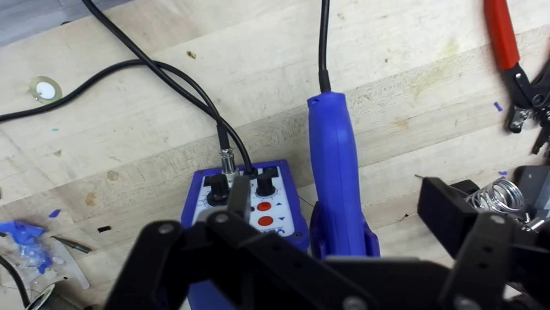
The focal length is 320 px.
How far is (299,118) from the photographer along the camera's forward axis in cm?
33.3

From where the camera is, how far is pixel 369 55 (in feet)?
1.021

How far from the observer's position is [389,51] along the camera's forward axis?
1.020 feet

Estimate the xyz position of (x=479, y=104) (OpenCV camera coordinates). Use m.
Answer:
(0.221, -0.056, 0.344)

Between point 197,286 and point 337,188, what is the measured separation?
12.9 cm

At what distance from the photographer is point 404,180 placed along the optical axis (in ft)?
1.233

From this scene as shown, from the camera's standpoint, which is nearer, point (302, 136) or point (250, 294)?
point (250, 294)

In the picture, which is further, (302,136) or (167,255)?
(302,136)

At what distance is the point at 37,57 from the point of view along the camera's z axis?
28.4 cm

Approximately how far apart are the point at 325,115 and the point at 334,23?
0.340 ft

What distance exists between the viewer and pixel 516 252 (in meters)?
0.103

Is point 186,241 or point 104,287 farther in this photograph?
point 104,287

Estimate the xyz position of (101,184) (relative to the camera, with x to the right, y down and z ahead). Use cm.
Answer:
(-18.9, 3.1, 34.0)

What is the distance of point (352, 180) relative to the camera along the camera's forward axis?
255 mm

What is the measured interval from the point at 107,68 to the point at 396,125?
0.295 metres

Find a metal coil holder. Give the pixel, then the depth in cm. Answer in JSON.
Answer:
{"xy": [499, 195], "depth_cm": 28.8}

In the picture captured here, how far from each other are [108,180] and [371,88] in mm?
295

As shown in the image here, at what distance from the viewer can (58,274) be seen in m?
0.380
